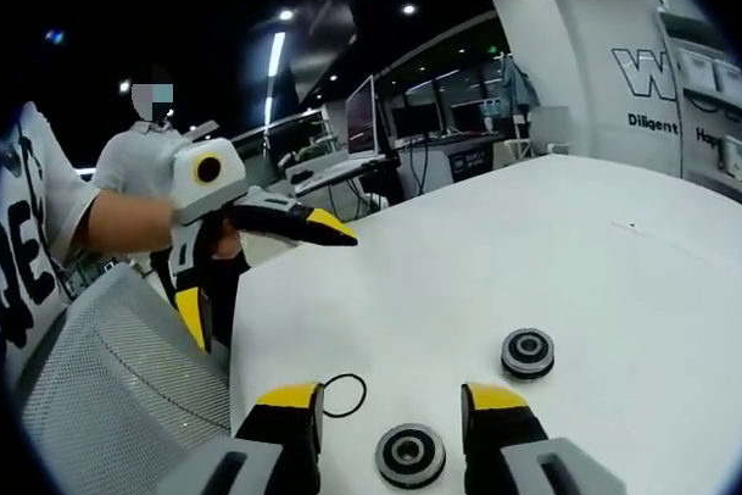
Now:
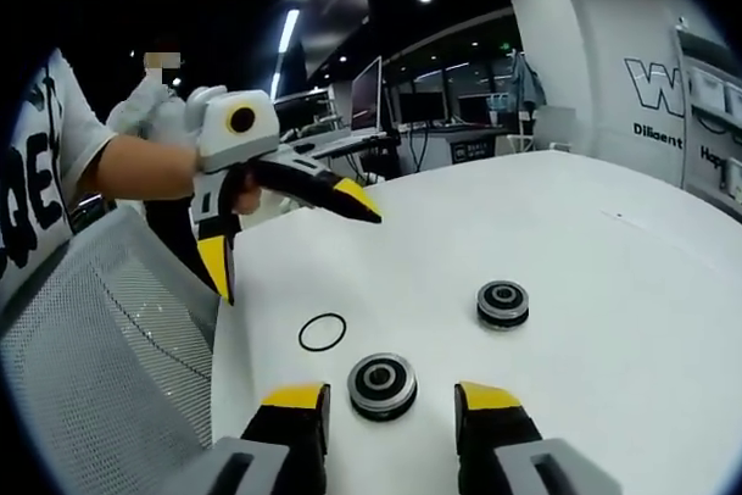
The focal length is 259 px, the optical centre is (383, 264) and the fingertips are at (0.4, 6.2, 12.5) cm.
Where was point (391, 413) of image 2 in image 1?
[420, 483]
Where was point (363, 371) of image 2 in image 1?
[391, 444]
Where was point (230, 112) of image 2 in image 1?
[197, 164]
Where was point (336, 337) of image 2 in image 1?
[357, 402]
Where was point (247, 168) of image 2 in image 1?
[223, 214]
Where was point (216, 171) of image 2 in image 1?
[191, 222]
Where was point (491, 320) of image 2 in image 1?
[516, 374]
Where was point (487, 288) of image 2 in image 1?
[512, 339]
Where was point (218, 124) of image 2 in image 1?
[187, 177]
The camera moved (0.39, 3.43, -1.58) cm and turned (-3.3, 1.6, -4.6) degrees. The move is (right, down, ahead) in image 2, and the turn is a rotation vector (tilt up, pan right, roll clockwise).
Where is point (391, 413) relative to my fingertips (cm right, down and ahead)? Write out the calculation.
Match in image 1: (420, 483)
Lens distortion: too large to triangulate
Estimated depth ~ 13.0 cm
Right of the camera ~ 0.4 cm
Down from the camera ~ 8.4 cm
Offset = (right, down, depth) - fingertips = (0.4, 8.4, 13.0) - (0.4, 6.2, 12.5) = (0.0, 2.2, 0.5) cm
Would the fingertips close on that exact spot? no
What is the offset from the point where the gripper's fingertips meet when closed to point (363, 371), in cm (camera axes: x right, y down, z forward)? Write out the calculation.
Match in image 1: (391, 444)
Lens distortion: too large to triangulate
Estimated depth ~ 14.9 cm
Right of the camera ~ -1.2 cm
Down from the camera ~ 6.5 cm
Offset = (right, down, depth) - fingertips = (-1.2, 6.5, 14.9) - (0.4, 6.2, 12.5) = (-1.6, 0.3, 2.4) cm
Would the fingertips close on that exact spot? no
